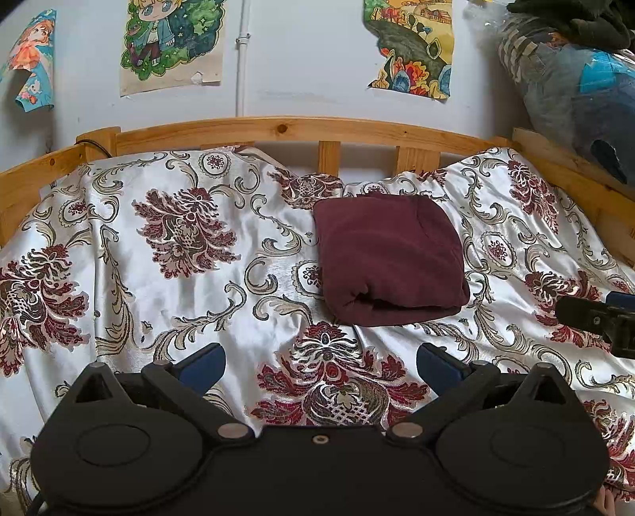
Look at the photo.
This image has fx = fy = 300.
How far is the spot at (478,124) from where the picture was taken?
Somewhere near 68.8 centimetres.
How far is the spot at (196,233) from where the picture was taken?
Somewhere near 39.1 centimetres.
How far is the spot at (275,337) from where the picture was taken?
Somewhere near 30.6 centimetres.
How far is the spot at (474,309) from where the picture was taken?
Somewhere near 35.4 centimetres.
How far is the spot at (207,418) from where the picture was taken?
Somewhere near 6.1 centimetres.
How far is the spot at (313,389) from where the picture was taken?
Somewhere near 25.6 centimetres.
